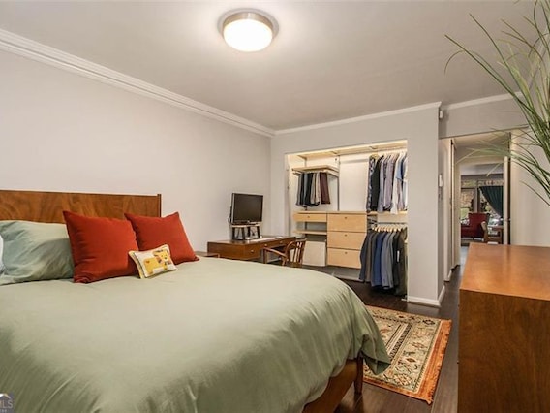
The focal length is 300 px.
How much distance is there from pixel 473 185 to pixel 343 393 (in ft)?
39.3

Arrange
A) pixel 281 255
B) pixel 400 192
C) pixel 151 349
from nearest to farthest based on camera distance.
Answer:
1. pixel 151 349
2. pixel 281 255
3. pixel 400 192

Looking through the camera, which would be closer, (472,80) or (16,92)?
(16,92)

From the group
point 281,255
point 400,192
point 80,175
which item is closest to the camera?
point 80,175

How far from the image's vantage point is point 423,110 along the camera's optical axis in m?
3.72

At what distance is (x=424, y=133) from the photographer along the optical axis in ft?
12.2

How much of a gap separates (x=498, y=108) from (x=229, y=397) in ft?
13.4

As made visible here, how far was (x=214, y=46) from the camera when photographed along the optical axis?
2.32 m

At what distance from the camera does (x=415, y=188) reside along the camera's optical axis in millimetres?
3779

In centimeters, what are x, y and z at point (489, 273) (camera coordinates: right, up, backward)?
(77, -24, -109)

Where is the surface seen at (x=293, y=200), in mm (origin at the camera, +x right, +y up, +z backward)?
(338, 114, -5468)

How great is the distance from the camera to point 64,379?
80cm

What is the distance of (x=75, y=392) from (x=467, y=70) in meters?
3.54

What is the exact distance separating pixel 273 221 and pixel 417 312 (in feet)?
8.25

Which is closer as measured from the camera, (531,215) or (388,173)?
(531,215)

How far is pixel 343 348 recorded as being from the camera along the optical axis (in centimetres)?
159

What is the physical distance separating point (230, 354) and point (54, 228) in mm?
1717

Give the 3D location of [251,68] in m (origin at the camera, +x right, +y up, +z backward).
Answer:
(-0.22, 1.27, -2.70)

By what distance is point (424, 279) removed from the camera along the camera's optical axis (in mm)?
3721

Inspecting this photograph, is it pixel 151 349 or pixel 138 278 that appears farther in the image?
pixel 138 278

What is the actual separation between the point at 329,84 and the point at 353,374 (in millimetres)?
2626

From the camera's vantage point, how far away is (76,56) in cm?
248

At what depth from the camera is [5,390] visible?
0.91m
